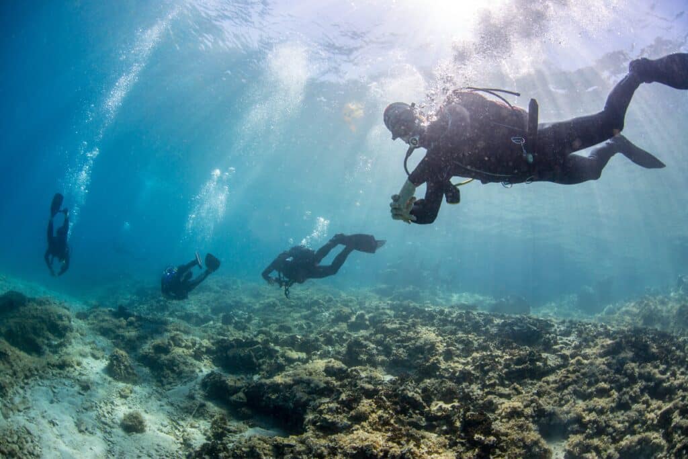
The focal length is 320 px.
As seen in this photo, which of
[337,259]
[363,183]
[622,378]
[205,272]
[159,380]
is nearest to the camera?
[622,378]

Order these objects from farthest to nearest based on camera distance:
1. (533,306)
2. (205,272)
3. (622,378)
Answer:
(533,306)
(205,272)
(622,378)

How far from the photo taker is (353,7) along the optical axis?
16.0 metres

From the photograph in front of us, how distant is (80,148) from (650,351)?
2495 inches

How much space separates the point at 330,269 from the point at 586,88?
17.7 metres

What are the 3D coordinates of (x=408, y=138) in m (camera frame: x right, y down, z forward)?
(0.74, -1.05, 3.67)

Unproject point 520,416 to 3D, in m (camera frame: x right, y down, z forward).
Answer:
(1.94, 2.06, 3.52)

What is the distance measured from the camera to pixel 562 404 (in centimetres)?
396

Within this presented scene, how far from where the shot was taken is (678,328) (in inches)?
615

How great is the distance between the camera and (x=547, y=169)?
13.3 feet

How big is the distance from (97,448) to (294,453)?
3.22 meters

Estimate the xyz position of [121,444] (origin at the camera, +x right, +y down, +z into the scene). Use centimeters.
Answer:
(-310, 299, 445)

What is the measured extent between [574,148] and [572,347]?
436 cm

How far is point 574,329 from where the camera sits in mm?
8156

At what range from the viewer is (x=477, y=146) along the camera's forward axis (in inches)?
147

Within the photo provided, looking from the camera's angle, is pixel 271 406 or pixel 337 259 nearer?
pixel 271 406

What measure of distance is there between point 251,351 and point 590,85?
821 inches

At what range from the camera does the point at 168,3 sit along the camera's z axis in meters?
18.3

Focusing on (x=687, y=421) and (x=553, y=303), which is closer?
(x=687, y=421)

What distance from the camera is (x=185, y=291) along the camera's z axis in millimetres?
11438

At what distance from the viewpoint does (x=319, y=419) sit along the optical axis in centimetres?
365

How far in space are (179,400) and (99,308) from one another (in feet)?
31.7

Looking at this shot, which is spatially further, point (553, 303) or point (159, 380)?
point (553, 303)
